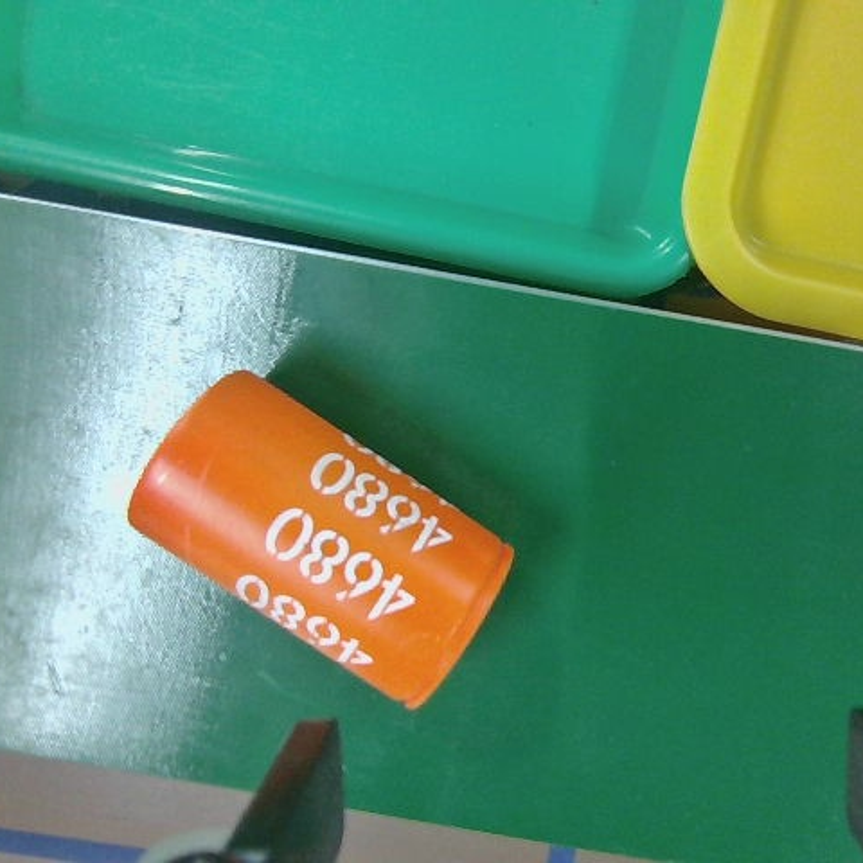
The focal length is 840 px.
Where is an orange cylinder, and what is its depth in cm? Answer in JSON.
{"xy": [258, 493], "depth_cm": 18.3}
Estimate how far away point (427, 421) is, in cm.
21.8
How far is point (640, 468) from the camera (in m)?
0.219
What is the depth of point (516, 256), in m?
0.255
